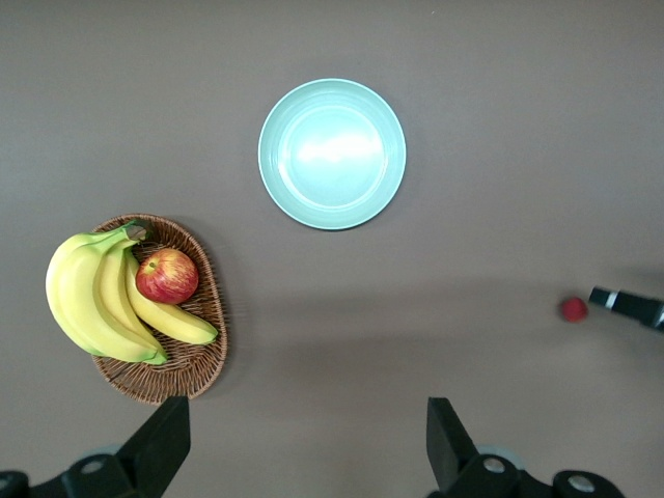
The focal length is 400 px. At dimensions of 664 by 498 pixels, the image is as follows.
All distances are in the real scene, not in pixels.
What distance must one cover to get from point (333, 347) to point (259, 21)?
46.6 cm

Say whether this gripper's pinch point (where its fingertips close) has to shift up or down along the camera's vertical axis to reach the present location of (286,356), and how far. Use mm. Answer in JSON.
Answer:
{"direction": "down", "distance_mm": 90}

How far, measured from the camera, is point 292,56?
545 millimetres

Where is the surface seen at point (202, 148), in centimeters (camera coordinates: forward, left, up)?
(56.5, 18.7, 14.7)

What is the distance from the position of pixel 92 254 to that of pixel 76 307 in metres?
0.07

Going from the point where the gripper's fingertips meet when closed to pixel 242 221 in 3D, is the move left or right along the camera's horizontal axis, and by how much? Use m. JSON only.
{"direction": "left", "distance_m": 0.122}

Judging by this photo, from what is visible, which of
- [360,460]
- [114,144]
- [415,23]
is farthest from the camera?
[360,460]

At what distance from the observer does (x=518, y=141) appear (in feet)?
1.79

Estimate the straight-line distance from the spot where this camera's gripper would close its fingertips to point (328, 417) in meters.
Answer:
0.48

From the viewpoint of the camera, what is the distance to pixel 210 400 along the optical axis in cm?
60.9

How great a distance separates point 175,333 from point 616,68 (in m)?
0.70

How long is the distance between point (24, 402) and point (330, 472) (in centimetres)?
49.0

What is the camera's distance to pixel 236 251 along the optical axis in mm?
580

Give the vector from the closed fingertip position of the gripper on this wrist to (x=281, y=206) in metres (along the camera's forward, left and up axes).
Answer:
(0.382, 0.062, 0.125)

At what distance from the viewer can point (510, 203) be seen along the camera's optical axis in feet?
1.82

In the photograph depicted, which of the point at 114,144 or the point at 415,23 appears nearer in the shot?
the point at 415,23

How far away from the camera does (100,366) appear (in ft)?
1.93

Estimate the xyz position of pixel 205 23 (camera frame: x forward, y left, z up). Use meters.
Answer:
(0.545, 0.177, 0.315)

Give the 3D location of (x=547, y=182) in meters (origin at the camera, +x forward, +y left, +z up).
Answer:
(0.549, -0.291, 0.098)

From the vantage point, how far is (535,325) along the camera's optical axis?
57.3cm

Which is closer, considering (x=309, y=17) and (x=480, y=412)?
(x=309, y=17)

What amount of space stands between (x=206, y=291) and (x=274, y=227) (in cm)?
13.4

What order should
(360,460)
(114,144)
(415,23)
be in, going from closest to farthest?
(415,23), (114,144), (360,460)

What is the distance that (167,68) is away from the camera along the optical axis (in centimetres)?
55.4

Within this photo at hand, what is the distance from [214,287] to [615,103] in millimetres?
601

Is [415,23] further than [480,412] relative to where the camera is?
No

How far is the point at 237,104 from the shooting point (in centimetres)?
55.5
